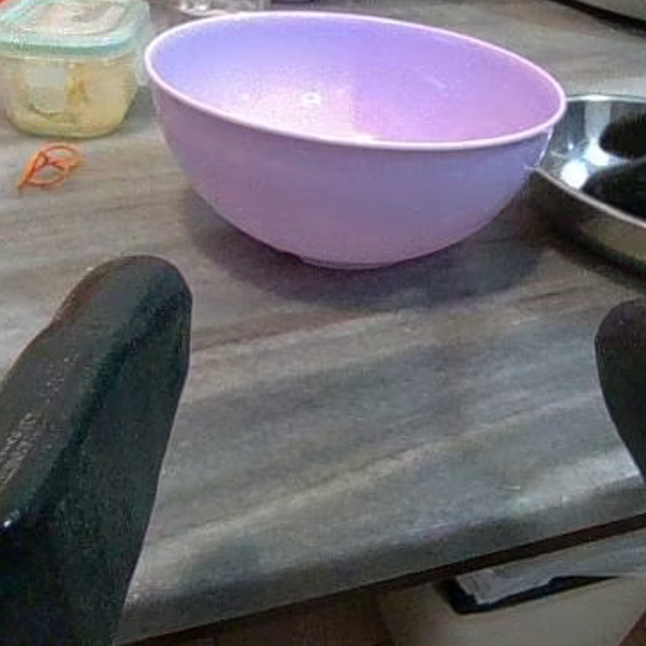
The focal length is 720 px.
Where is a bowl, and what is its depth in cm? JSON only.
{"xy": [378, 153], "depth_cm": 18.9}
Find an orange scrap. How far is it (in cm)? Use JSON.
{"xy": [54, 162], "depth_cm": 29.6}
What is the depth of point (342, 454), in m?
0.183
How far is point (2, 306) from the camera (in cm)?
21.8
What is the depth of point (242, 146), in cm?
20.2
